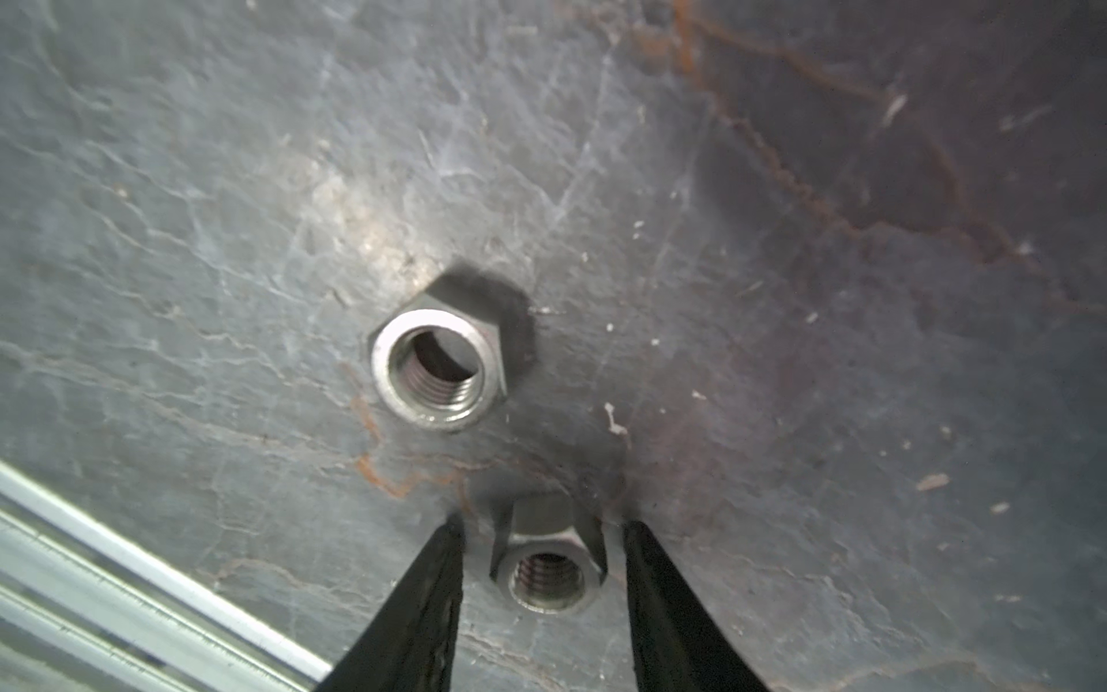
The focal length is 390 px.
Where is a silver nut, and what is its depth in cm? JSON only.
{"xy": [532, 546], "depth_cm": 8.3}
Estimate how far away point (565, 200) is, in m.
0.07
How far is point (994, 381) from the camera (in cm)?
7.9
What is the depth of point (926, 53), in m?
0.06
